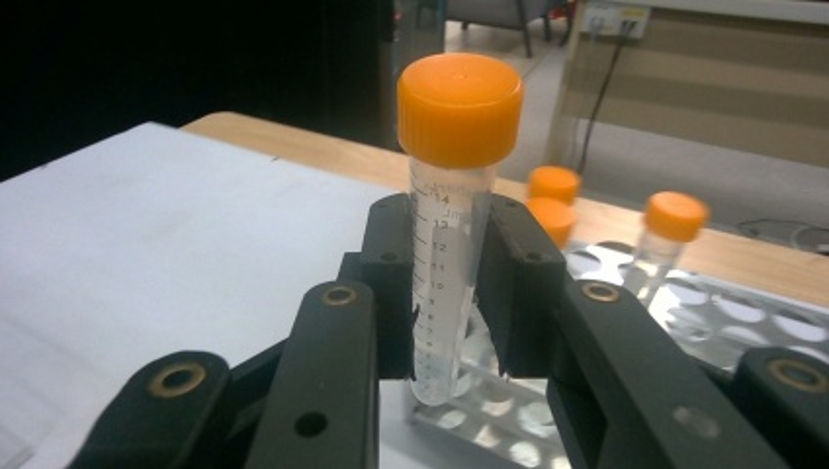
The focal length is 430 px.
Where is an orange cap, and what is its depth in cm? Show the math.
Position in the image: (458, 88)
Edges: (399, 110), (519, 110)
Apparent span = 519 - 399 = 120 px
Actual span ≈ 1.7 cm
Depth = focal length · actual span / apparent span = 430 · 1.7 / 120 = 6.1 cm
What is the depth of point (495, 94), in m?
0.059
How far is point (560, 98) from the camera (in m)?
1.427
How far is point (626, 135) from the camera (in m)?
2.108
